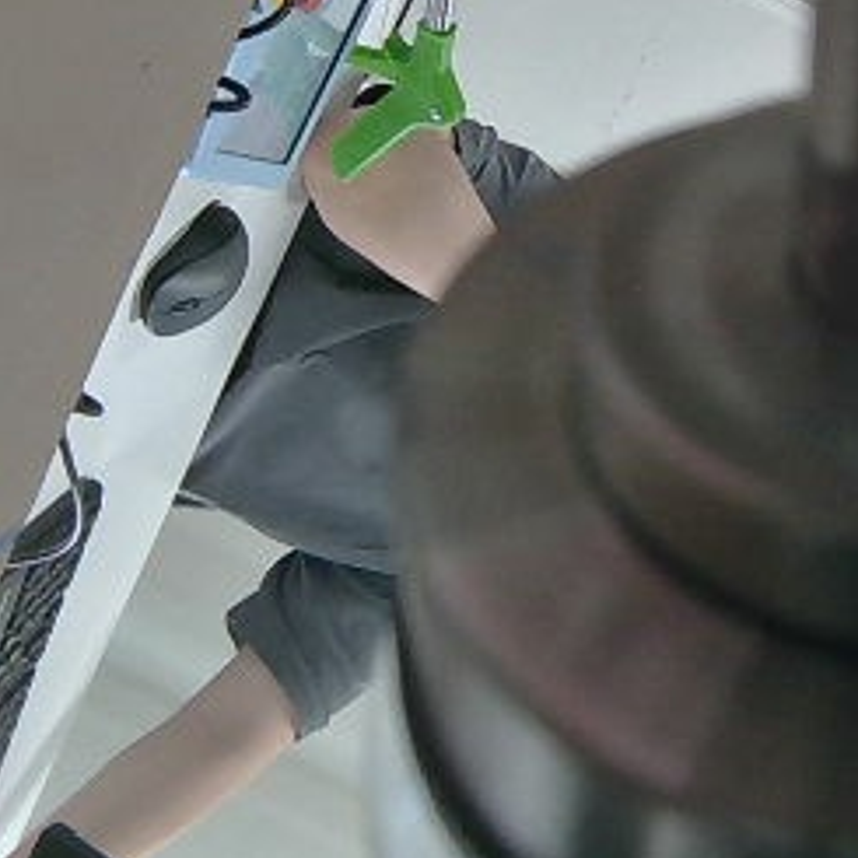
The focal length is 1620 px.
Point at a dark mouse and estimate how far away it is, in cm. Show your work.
Location: (197, 274)
Opposite edges: (146, 324), (242, 228)
Size in the image = sqrt((242 - 146)^2 + (324 - 228)^2) = 136 px
True size: about 8.9 cm
Depth = focal length * true size / size in the image = 1620 * 8.9 / 136 = 106.0 cm
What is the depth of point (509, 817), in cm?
12.2
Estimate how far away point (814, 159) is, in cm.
12.5
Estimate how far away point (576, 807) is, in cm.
11.6
